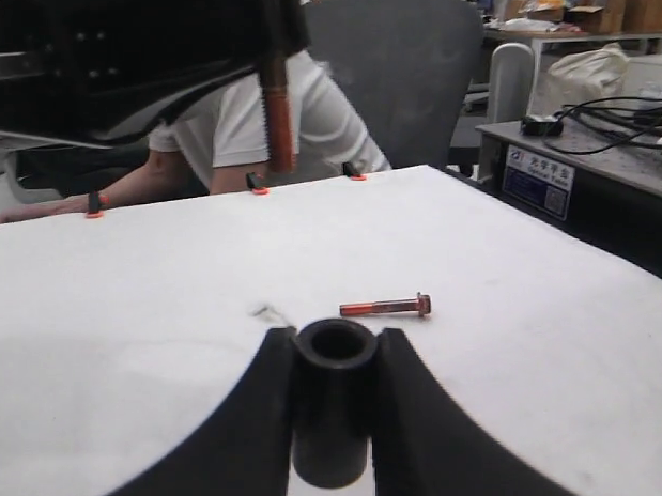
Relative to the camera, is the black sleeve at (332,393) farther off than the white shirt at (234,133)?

no

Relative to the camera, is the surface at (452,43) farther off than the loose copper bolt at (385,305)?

yes

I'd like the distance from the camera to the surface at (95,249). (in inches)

20in

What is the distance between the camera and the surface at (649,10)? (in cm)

301cm

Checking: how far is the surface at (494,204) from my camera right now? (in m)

0.65m

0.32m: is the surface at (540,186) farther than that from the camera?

yes

